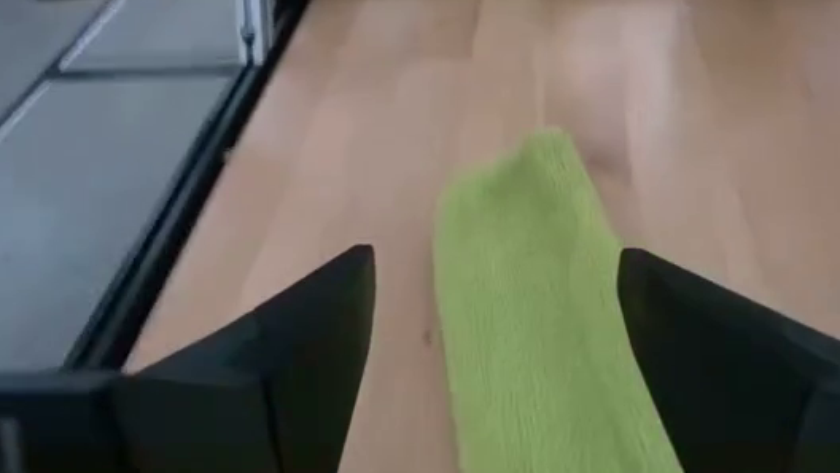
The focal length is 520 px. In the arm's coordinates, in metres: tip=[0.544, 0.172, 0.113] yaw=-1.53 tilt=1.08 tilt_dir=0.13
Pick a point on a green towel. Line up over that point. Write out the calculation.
Green towel: pixel (552, 408)
Where the gripper would land: (523, 443)
Offset right in the picture: about 0.013 m
Offset up in the picture: about 0.012 m
Picture right, in the arm's axes = (cos(yaw), sin(yaw)) = (cos(-1.53), sin(-1.53)) = (0.041, -0.999)
Picture up, in the arm's axes = (-sin(yaw), cos(yaw)) = (0.999, 0.041)
Move = offset right * picture right + offset up * picture up = 0.013 * (0.041, -0.999) + 0.012 * (0.999, 0.041) = (0.013, -0.012) m
Target = tip + move = (0.544, 0.172) + (0.013, -0.012) = (0.557, 0.160) m
Distance to move = sqrt(0.013^2 + (-0.012)^2) = 0.018 m
Lined up to begin with (within 0.02 m)? 0.018 < 0.02, so yes
